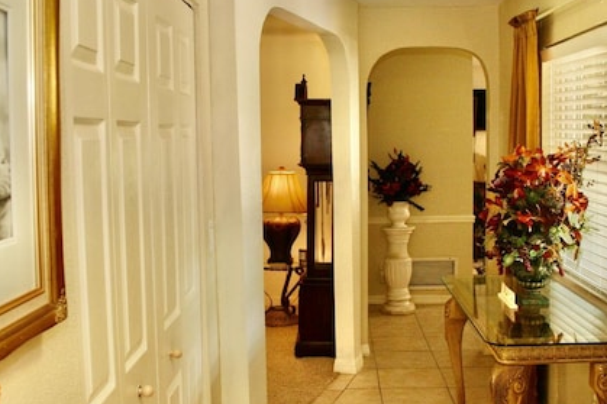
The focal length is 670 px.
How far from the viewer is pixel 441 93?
20.3 ft

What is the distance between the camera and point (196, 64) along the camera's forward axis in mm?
2566

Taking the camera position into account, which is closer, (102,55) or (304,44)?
(102,55)

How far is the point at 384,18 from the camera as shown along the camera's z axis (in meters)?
4.71

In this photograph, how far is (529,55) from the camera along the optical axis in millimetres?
3594

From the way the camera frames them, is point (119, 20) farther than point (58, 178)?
Yes

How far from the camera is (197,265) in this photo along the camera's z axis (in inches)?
103

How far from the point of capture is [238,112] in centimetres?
277

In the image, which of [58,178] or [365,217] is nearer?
[58,178]

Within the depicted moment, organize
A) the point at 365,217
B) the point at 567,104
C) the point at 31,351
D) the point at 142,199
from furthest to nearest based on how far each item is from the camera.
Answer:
the point at 365,217, the point at 567,104, the point at 142,199, the point at 31,351

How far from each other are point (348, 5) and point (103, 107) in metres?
3.05

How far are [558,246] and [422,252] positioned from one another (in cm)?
365

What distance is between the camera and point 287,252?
5.60 meters

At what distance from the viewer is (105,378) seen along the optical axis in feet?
5.33

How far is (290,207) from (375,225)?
1.21 m

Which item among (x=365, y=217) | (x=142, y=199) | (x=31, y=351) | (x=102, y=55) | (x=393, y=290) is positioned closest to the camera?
(x=31, y=351)

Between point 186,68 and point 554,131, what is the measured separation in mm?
2046

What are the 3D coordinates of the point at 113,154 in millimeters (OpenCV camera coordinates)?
(-471, -119, 1677)

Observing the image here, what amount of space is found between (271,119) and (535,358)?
12.4 ft

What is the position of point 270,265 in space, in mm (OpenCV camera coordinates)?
(-280, 535, 5673)

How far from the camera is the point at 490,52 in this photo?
466 cm

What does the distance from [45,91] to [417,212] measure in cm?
530

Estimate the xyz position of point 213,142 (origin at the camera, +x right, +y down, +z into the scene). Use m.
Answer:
(-0.37, -0.25, 2.78)
